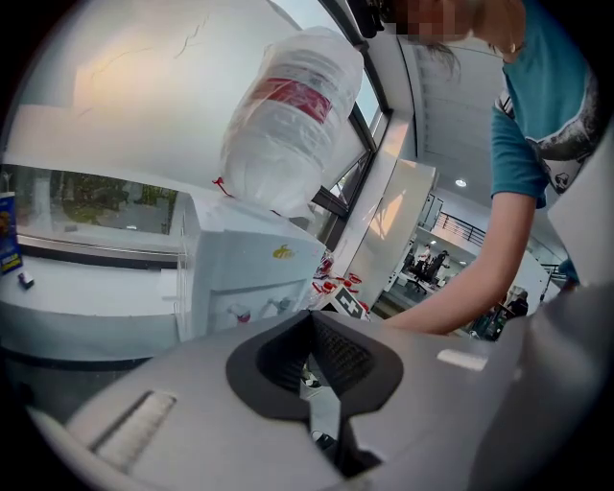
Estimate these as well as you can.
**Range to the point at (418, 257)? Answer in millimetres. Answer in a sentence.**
The camera depth at the point at (418, 257) is 4215mm.

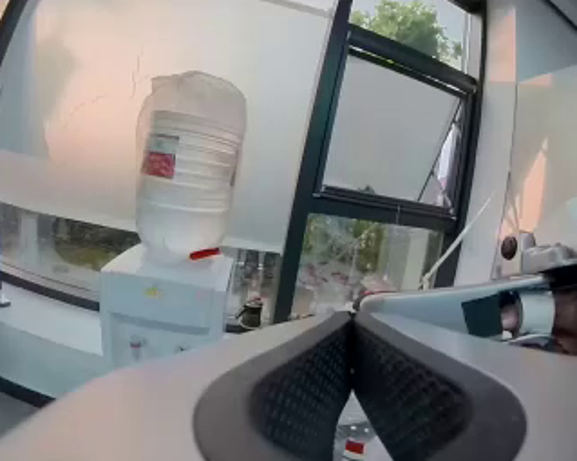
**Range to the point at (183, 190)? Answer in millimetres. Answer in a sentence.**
The camera depth at the point at (183, 190) is 624mm.

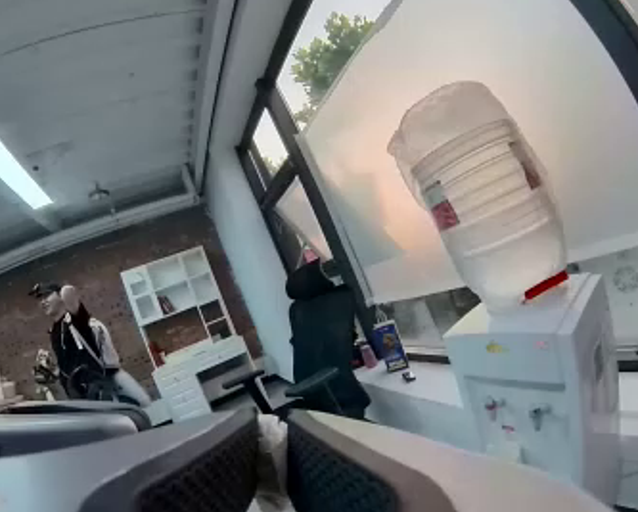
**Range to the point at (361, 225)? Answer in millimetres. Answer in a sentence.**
The camera depth at the point at (361, 225) is 1739mm.

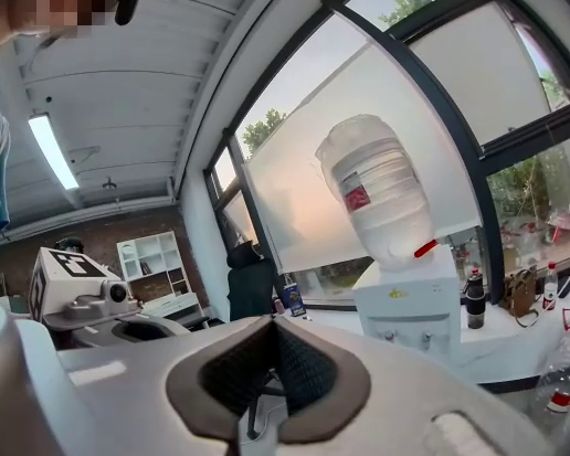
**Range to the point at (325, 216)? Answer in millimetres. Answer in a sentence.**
The camera depth at the point at (325, 216) is 1218mm.

